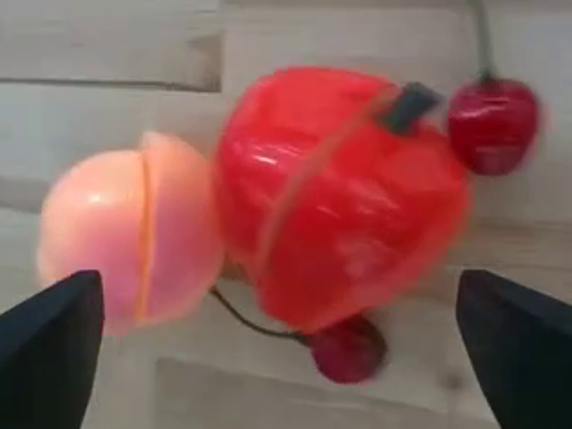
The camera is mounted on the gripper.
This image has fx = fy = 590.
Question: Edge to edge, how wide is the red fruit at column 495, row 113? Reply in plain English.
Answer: Probably around 0.020 m.

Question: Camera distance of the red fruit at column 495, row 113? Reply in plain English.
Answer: The red fruit at column 495, row 113 sits about 0.139 m away.

